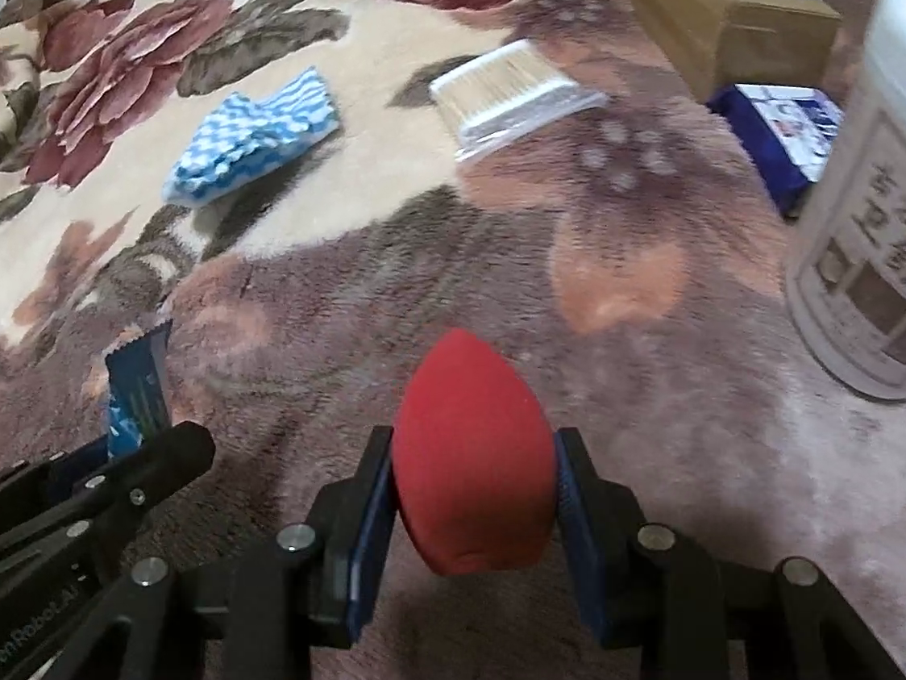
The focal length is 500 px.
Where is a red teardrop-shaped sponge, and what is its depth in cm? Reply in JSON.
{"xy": [474, 454], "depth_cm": 9.8}
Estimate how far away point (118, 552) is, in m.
0.09
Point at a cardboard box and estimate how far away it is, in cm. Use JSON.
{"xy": [725, 14], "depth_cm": 20.4}
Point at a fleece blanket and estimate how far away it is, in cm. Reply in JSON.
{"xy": [613, 250], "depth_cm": 21.2}
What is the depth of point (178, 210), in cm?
29.1
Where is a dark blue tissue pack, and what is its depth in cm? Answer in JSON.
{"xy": [787, 127], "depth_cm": 21.0}
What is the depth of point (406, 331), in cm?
22.4
